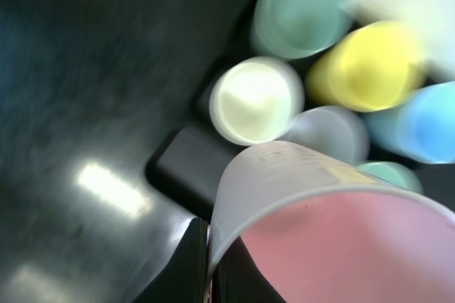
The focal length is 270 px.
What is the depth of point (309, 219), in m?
0.15
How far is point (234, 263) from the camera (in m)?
0.07
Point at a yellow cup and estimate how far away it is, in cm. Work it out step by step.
Location: (364, 77)
Endpoints: (342, 41), (397, 104)
Apparent size = √((397 - 342)² + (104 - 41)²) = 84 px
Physical size ≈ 7.7 cm
Distance = focal length · physical size / apparent size = 270 · 7.7 / 84 = 24.8 cm
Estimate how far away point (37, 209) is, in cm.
34.0
